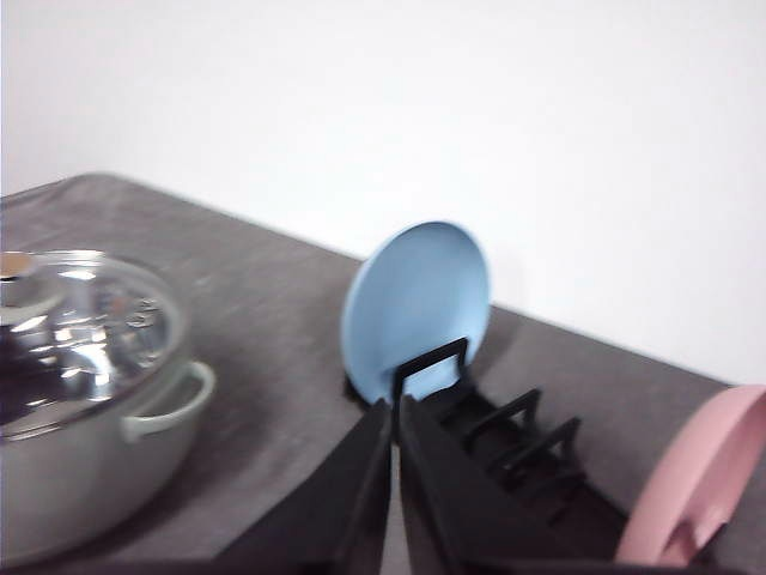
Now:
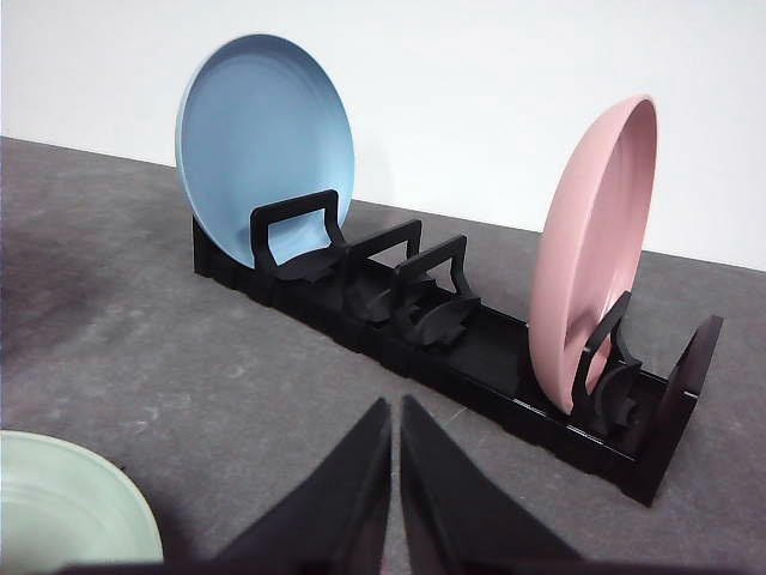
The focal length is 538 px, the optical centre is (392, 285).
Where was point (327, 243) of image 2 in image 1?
[454, 380]
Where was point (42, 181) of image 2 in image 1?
[233, 269]
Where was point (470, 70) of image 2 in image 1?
[616, 210]
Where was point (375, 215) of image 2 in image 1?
[505, 327]
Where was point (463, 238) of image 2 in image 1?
[575, 422]
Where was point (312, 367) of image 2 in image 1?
hidden
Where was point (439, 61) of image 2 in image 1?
[585, 199]
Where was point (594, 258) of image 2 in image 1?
[698, 487]
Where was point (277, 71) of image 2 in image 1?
[428, 241]
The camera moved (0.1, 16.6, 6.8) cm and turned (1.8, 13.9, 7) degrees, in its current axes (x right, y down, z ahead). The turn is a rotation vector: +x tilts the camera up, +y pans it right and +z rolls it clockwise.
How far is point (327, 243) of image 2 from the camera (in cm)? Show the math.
Same point in image 1: (454, 380)
Lens distortion: small
With the camera's turn undone = (454, 380) rotated by (-1.8, -13.9, -7) degrees = (335, 397)
Shift in y = 397 − 243 = 154 px
Pixels from centre = 397 − 285 = 112 px
Depth = (focal length × move down − pixels from centre × move ahead) ÷ shift = (538 × 16.6 − 112 × 6.8) ÷ 154 = (8930.8 − 761.6) ÷ 154 = 8169.2 ÷ 154 = 53.0 cm
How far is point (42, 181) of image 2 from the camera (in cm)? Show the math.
Same point in image 1: (233, 269)
Lens distortion: small
With the camera's turn undone = (233, 269) rotated by (-1.8, -13.9, -7) degrees = (77, 315)
Shift in y = 315 − 181 = 134 px
Pixels from centre = 315 − 285 = 30 px
Depth = (focal length × move down − pixels from centre × move ahead) ÷ shift = (538 × 16.6 − 30 × 6.8) ÷ 134 = (8930.8 − 204) ÷ 134 = 8726.8 ÷ 134 = 65.1 cm
